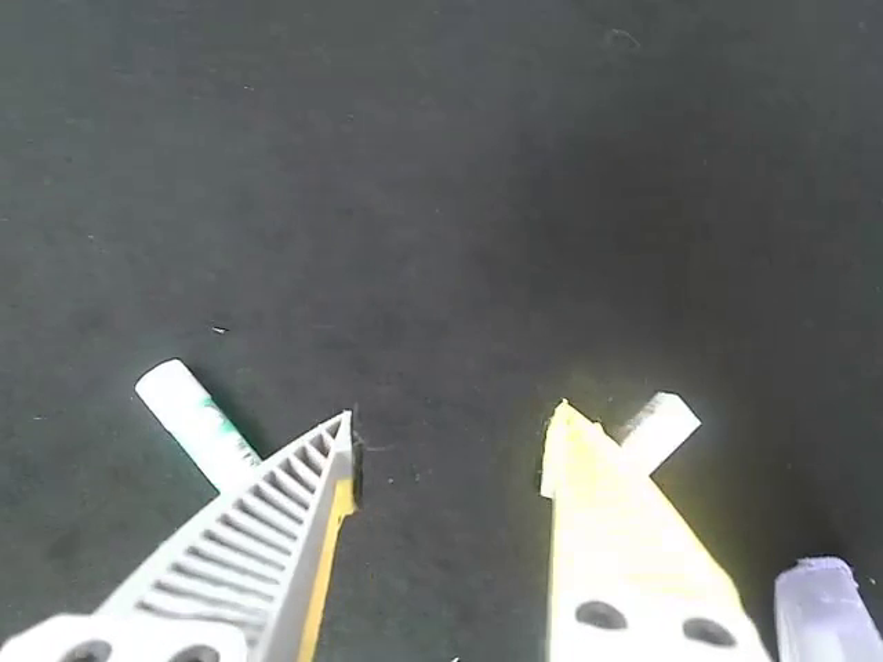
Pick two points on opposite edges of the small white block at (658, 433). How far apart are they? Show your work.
True size ≈ 2.1 cm
Opposite edges: (637, 412), (675, 450)
Apparent size = √((675 - 637)² + (450 - 412)²) = 54 px
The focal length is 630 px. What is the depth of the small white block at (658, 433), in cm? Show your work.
Depth = focal length × true size / apparent size = 630 × 2.1 / 54 = 24.5 cm
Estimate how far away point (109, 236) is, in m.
0.279
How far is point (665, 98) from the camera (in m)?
0.272
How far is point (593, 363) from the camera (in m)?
0.264
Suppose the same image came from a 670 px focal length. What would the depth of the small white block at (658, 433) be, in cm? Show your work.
Depth = focal length × true size / apparent size = 670 × 2.1 / 54 = 26.1 cm
